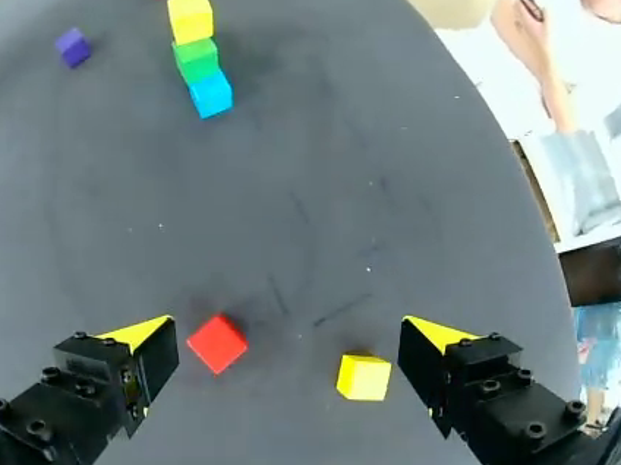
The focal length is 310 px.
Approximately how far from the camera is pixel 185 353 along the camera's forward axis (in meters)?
0.210

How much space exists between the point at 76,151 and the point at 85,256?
0.330 ft

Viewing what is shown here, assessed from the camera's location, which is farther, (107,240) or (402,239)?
(402,239)

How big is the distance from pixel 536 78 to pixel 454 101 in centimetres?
67.2

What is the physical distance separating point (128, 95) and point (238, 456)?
0.339 m

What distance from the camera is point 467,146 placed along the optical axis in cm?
31.1

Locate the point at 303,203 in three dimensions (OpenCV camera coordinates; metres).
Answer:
(-0.005, -0.024, 0.255)

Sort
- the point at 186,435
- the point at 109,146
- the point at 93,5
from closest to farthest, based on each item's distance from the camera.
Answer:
the point at 186,435, the point at 109,146, the point at 93,5

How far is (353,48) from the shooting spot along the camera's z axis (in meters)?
0.306

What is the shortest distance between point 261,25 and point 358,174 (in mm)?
204

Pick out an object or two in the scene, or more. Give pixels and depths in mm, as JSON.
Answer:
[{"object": "yellow cube", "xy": [363, 376], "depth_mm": 205}, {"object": "pyramid", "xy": [196, 59], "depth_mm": 199}, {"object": "red cube", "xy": [216, 345], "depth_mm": 189}]

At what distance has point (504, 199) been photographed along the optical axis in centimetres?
30.9

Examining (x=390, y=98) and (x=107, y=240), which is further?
(x=390, y=98)

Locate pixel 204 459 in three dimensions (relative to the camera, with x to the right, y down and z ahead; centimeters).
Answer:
(-8.3, 18.8, 19.1)

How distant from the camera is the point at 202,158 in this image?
244mm

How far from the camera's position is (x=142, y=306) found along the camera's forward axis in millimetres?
210

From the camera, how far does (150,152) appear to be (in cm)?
23.5

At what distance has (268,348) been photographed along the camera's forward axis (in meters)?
0.225
